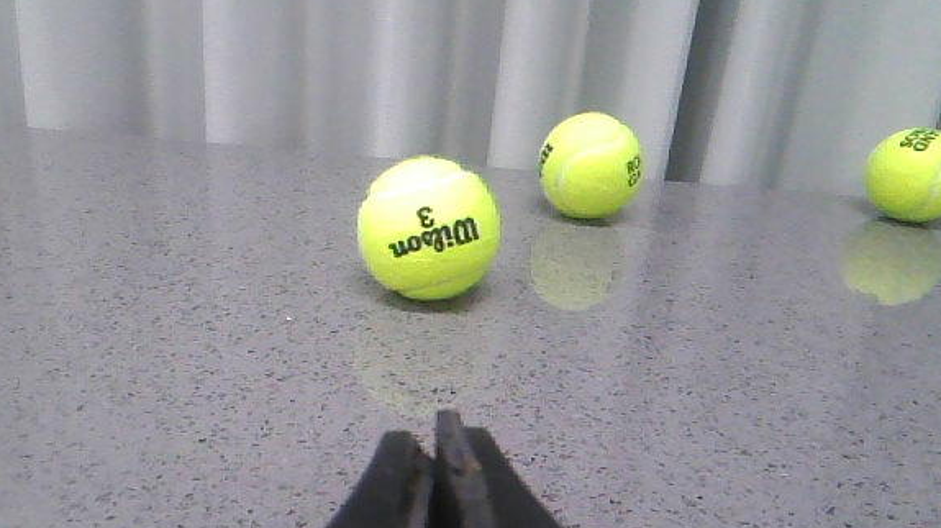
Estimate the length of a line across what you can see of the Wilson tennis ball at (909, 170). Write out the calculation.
True span ≈ 6.1 cm
Edges: (909, 130), (909, 220)
Span in pixels = 220 - 130 = 90 px
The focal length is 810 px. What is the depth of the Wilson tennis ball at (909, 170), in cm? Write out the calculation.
Distance = focal length · true span / span in pixels = 810 · 6.1 / 90 = 54.9 cm
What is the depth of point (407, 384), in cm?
31.2
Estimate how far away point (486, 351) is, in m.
0.341
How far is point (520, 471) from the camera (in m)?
0.265
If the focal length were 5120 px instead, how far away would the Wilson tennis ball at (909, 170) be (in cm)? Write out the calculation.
Distance = focal length · true span / span in pixels = 5120 · 6.1 / 90 = 347.0 cm
